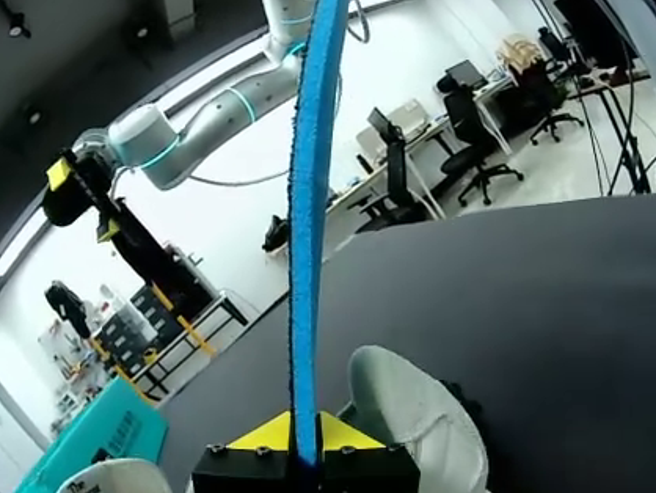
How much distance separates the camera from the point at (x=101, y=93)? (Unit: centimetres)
239.8 cm.
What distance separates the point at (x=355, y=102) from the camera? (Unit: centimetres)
345.2 cm.
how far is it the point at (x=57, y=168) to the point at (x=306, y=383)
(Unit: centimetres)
38.0 cm.
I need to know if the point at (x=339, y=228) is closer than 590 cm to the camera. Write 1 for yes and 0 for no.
1
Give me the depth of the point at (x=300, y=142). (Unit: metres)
0.072 m.
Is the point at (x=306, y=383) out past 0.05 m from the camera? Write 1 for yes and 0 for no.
1
